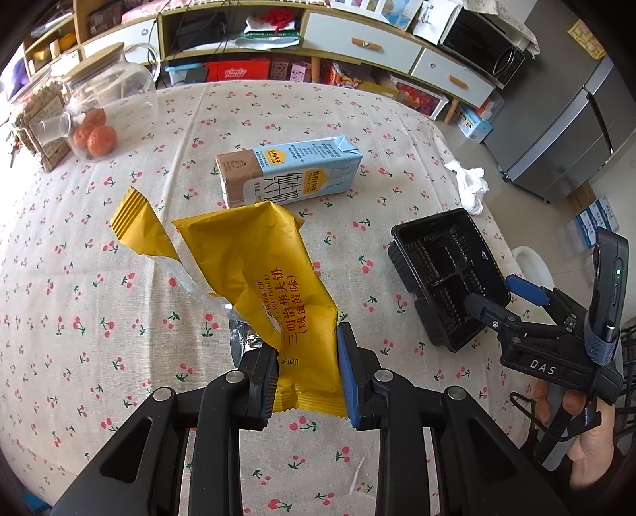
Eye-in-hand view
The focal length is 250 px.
<question>Looking at this photo, would you say the point at column 375, row 79 is nearer to the camera than the point at column 200, row 327? Return a boolean.</question>
<answer>False</answer>
<question>How far away from the viewer does the point at column 336, row 201 sit? Use m.</question>
<answer>Looks like 0.228m.</answer>
<question>Depth check: is the point at column 316, row 406 in front of the point at column 284, row 448 from the camera's point of view? Return a boolean.</question>
<answer>True</answer>
<question>Say how far the point at column 336, row 201 is from the point at column 200, row 327. Use m.</question>
<answer>About 0.164m, straight-line.</answer>
